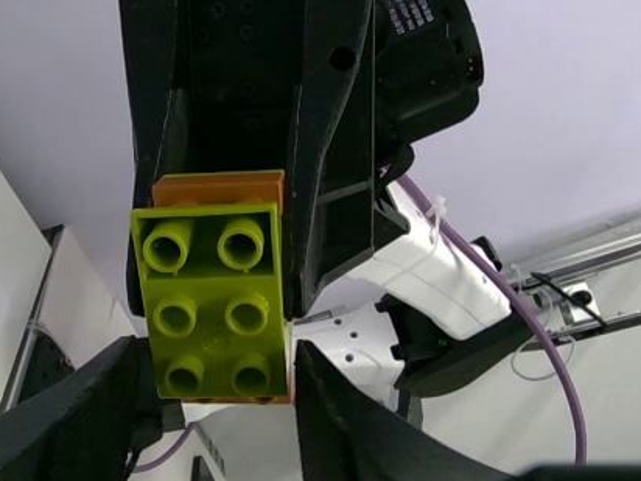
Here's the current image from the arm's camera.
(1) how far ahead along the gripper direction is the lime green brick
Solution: 0.3 inches
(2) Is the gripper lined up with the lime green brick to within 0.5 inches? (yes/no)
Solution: no
